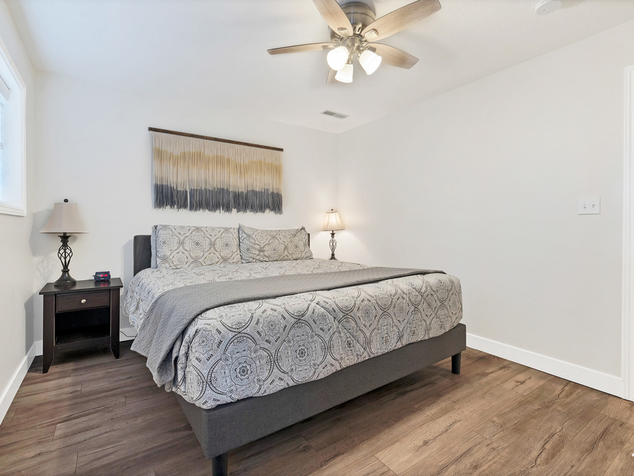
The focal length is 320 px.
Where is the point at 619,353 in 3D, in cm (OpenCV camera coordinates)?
(197, 75, 216)

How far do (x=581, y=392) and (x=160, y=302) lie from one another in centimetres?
273

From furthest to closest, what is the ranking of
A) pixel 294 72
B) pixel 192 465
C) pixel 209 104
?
pixel 209 104
pixel 294 72
pixel 192 465

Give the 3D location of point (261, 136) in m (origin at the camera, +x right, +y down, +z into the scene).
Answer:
(-0.68, -1.22, 3.84)

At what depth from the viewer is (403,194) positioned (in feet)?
11.8

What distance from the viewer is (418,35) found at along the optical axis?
2193 mm

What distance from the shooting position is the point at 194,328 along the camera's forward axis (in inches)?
49.3

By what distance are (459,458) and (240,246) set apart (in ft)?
8.08

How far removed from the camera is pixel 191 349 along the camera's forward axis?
1.22 meters

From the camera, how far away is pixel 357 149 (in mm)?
4216

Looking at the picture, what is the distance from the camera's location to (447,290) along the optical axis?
219 centimetres

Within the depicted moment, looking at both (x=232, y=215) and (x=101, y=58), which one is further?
(x=232, y=215)

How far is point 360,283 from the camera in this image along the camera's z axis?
6.36 feet

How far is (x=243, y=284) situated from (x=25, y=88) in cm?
215

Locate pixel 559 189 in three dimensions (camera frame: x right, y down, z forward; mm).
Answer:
(1789, -356, 2442)

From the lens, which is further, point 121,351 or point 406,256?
point 406,256

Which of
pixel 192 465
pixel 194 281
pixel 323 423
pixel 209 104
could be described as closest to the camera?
pixel 192 465

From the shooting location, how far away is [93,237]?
2.83m

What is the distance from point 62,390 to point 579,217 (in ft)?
12.2

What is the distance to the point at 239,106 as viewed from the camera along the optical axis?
3.45 metres

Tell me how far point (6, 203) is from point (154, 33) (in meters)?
1.48

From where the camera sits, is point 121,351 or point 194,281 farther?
point 121,351

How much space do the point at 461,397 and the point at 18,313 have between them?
2.98 m
